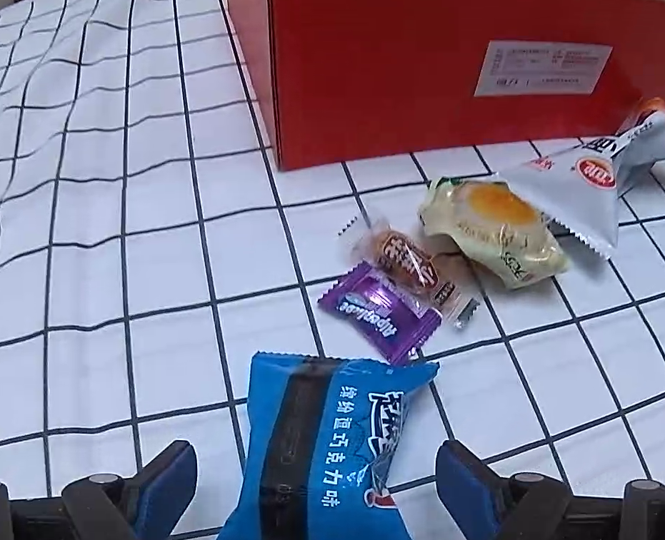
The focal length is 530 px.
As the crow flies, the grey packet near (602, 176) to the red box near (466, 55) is 8.3 centimeters.
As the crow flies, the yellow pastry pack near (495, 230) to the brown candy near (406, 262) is 3.9 centimeters.
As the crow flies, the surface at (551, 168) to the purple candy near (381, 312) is 11.1 centimeters.
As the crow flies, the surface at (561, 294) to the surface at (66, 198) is 24.8 centimeters.
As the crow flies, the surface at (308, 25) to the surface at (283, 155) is 7.3 centimeters.
